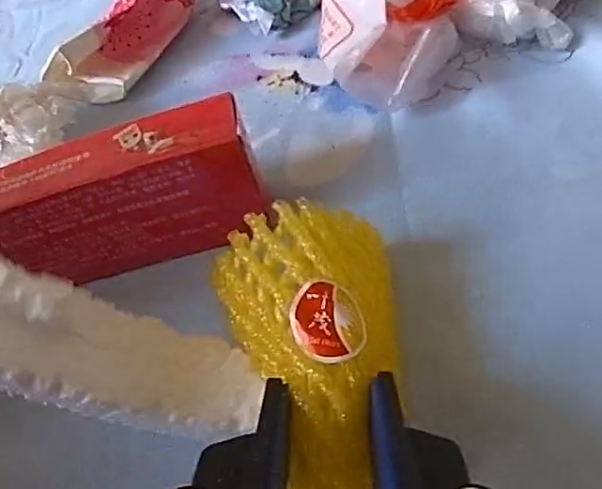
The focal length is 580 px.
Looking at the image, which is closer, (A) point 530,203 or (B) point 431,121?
(A) point 530,203

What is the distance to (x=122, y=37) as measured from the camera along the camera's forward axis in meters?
0.243

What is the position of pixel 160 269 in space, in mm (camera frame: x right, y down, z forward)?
(-47, 8, 189)

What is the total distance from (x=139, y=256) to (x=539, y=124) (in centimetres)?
14.6

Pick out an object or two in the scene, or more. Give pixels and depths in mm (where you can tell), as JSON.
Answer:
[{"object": "white foam sleeve", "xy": [82, 349]}, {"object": "yellow foam net", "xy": [316, 340]}, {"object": "red box", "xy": [82, 204], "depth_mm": 169}]

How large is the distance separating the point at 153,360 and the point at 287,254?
4.1 centimetres

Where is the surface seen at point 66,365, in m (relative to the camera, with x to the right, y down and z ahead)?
(-0.053, 0.027, 0.121)

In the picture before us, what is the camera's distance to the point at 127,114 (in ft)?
0.802

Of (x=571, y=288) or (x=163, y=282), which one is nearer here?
(x=571, y=288)

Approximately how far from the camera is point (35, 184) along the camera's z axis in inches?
6.63

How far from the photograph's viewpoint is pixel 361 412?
4.54 inches

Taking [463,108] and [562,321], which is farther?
[463,108]

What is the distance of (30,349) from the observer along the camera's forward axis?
118mm

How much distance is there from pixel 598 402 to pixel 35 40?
0.339 metres

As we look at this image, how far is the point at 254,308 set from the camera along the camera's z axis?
0.132 metres

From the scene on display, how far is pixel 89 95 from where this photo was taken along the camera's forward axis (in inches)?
9.58

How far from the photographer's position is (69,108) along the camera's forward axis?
0.690 ft

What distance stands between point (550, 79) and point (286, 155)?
0.348ft
